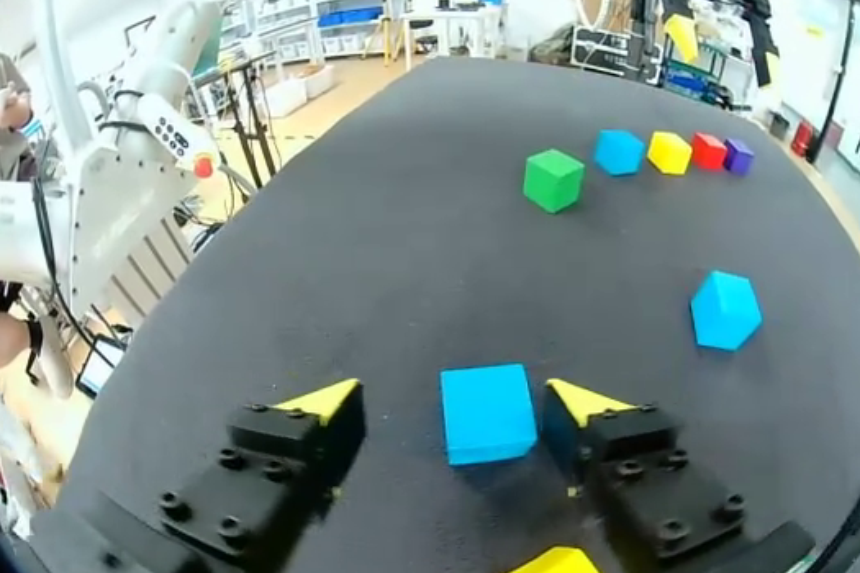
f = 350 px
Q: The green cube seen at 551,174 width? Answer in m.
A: About 0.039 meters
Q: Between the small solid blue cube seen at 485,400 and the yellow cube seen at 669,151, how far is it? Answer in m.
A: About 0.285 meters
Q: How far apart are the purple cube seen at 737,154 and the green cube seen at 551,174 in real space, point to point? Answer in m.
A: About 0.269 meters
